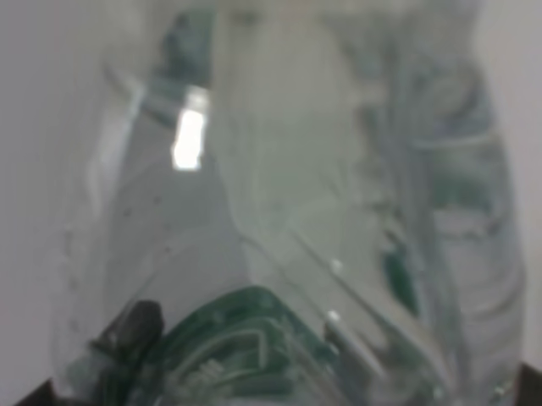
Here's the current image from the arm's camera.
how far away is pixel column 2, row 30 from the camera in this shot Approximately 27.4 cm
